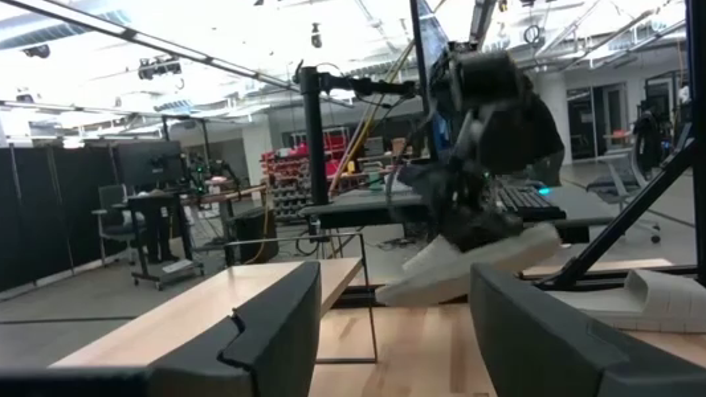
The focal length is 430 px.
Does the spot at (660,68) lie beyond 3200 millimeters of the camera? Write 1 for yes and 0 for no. 1
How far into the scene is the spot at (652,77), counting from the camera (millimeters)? 4617 millimeters
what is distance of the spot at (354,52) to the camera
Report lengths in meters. 5.063 meters
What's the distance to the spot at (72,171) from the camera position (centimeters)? 480.4 centimeters
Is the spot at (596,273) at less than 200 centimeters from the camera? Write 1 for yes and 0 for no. 1
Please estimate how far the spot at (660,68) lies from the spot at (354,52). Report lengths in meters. 3.371 meters
